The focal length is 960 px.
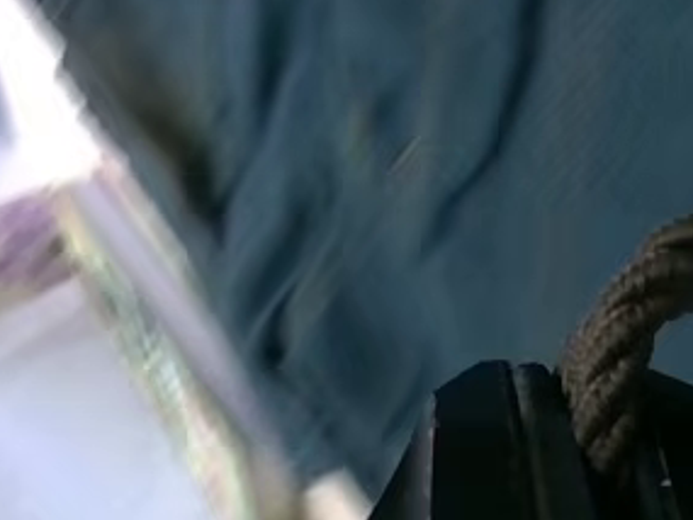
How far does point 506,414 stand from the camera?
0.244ft

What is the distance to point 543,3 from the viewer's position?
0.21 metres

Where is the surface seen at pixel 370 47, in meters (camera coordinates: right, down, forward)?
(0.007, -0.059, 0.274)

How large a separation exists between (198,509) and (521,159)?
0.42m

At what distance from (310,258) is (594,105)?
0.16 m

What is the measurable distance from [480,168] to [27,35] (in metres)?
0.39

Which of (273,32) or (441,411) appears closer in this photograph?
(441,411)

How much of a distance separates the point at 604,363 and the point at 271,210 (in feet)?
0.94

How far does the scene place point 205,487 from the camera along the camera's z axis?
0.59m

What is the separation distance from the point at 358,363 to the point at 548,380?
26.9 centimetres

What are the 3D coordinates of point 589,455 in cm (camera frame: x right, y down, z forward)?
(1.9, 1.5, 7.3)

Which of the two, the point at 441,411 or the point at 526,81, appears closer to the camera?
the point at 441,411

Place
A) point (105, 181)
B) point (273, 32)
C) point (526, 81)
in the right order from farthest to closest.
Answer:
point (105, 181) > point (273, 32) > point (526, 81)

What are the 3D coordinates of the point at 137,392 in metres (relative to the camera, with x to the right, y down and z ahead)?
(-0.128, 0.083, 0.619)

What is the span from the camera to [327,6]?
11.12 inches

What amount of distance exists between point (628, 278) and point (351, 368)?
0.908 feet

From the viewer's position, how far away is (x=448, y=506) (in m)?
0.07

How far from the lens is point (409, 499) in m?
0.07

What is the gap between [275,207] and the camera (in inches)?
13.89

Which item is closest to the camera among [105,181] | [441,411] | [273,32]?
[441,411]

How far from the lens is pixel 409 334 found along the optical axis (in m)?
0.33

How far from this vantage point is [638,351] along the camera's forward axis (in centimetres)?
7.4
